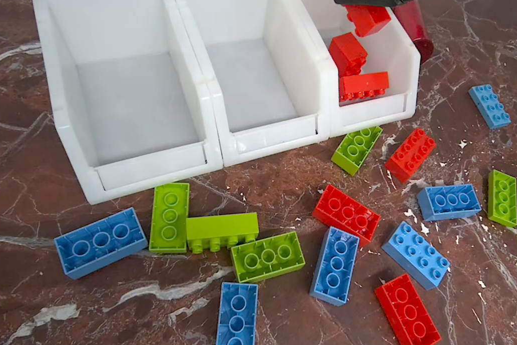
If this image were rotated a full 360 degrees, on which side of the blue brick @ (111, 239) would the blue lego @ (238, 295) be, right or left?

Right.

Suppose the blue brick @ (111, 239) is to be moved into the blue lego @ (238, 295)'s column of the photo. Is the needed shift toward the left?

No.

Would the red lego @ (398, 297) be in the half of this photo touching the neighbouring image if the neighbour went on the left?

No.

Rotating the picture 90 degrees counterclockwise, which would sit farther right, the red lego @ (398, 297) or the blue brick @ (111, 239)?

The red lego.

